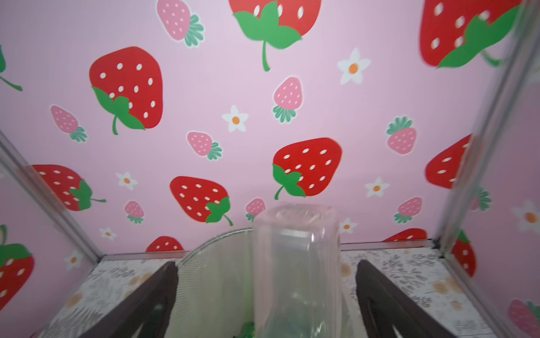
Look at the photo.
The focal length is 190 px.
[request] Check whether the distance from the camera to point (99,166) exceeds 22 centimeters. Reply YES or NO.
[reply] YES.
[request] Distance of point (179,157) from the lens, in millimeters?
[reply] It's about 524 millimeters away.
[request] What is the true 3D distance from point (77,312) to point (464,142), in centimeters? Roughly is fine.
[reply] About 113 centimeters, straight-line.
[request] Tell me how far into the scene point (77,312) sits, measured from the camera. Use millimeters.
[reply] Approximately 559 millimeters.
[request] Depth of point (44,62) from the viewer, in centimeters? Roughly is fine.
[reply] I'd estimate 43 centimeters.
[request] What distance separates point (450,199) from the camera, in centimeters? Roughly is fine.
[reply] I'd say 51 centimeters.
